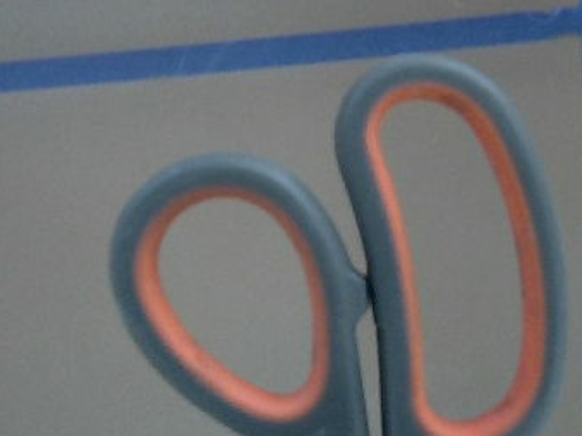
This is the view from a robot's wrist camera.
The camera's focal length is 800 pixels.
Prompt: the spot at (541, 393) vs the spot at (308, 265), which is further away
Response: the spot at (541, 393)

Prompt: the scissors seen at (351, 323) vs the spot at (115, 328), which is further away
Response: the spot at (115, 328)

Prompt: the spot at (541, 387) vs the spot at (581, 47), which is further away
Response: the spot at (581, 47)

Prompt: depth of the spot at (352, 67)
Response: That's 27.7 cm.

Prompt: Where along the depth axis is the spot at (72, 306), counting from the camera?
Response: The camera is 28.9 cm from the spot at (72, 306).

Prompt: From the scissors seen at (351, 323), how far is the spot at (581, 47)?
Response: About 17.7 cm, straight-line.

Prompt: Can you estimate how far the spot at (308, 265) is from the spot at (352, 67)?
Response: About 14.8 cm, straight-line.

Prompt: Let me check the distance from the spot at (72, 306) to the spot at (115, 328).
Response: Around 1.7 cm.

